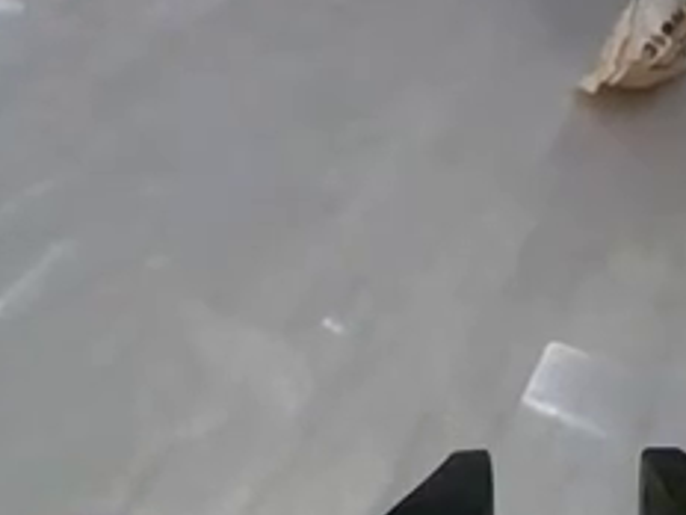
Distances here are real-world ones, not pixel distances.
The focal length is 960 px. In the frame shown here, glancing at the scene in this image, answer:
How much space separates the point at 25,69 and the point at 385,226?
0.125 m

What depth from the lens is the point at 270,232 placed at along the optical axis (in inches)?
10.10

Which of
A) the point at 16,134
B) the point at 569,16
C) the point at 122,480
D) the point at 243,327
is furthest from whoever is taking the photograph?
the point at 569,16

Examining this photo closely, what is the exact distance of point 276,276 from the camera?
24.6 cm

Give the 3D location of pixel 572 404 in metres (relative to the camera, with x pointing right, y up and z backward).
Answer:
(0.053, -0.034, -0.216)

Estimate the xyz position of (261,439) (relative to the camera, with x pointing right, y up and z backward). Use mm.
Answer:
(-18, -41, -215)

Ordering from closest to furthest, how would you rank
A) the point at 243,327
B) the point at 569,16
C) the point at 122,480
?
the point at 122,480 → the point at 243,327 → the point at 569,16

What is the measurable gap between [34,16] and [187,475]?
6.95 inches

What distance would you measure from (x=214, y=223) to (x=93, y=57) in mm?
81

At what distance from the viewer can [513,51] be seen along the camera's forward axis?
0.986 feet

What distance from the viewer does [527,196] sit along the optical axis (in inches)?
10.23

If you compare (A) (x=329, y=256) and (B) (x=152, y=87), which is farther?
(B) (x=152, y=87)

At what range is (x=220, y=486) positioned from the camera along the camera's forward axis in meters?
0.208

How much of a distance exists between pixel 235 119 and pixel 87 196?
47 millimetres

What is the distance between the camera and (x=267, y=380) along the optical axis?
0.740 feet

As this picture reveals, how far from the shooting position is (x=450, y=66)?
11.71 inches

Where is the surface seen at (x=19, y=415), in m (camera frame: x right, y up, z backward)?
(-0.072, -0.036, -0.223)

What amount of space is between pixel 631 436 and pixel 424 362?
0.051m

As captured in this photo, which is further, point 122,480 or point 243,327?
point 243,327

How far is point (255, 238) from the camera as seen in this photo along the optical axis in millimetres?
255

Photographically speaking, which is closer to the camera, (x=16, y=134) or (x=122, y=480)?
(x=122, y=480)

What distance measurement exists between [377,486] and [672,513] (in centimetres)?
12.5

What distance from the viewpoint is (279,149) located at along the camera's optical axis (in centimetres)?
27.7
